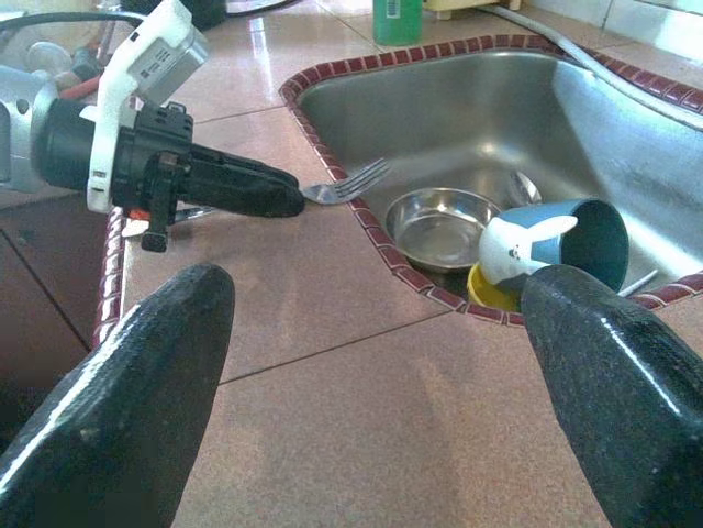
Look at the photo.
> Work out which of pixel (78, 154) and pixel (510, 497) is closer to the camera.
pixel (510, 497)
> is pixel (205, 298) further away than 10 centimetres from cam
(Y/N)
N
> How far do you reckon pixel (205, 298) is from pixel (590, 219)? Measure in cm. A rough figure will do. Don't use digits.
thirty-three centimetres
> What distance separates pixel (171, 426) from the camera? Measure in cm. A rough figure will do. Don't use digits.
seven centimetres
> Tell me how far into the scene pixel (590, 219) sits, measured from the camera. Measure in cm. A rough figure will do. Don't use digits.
thirty-four centimetres
